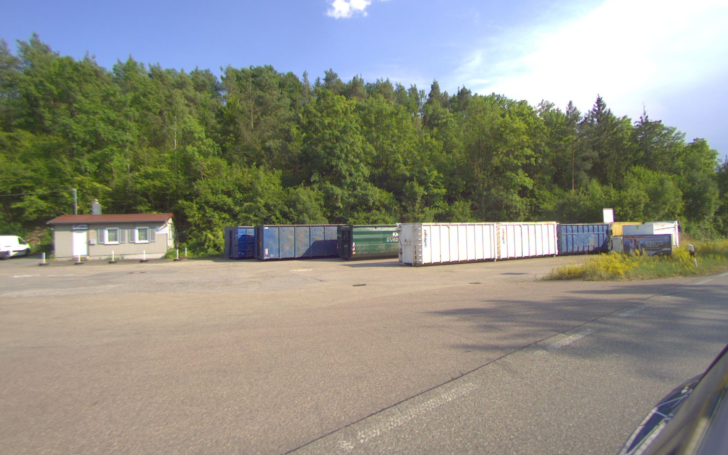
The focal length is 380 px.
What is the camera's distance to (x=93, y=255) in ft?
102

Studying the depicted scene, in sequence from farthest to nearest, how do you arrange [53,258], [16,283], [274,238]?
[53,258], [274,238], [16,283]

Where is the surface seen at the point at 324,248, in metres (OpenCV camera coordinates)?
(-3.12, 1.62, 30.20)

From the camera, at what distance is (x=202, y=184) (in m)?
36.5

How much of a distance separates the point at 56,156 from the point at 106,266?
26310 millimetres

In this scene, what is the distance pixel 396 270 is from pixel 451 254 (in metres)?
5.16

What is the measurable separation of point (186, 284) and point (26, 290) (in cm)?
592

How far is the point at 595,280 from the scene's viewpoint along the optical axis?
1225 cm

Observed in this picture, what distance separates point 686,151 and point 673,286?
215 ft

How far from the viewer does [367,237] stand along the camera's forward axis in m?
27.8

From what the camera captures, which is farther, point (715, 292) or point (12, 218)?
point (12, 218)

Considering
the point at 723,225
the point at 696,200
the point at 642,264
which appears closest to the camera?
the point at 642,264

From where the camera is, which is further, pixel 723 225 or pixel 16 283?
pixel 723 225

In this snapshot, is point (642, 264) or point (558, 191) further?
point (558, 191)

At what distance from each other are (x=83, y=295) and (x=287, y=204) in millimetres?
24357

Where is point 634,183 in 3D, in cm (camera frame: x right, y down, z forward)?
(2985, -469, 4209)

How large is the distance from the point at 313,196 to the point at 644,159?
5190cm

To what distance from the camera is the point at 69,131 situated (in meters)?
36.3

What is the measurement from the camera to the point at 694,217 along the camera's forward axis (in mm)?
42546

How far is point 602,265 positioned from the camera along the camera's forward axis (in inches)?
540

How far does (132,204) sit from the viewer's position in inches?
1720

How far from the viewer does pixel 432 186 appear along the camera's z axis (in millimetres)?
46884

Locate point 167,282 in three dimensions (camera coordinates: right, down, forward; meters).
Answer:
(-8.94, 2.41, 17.12)
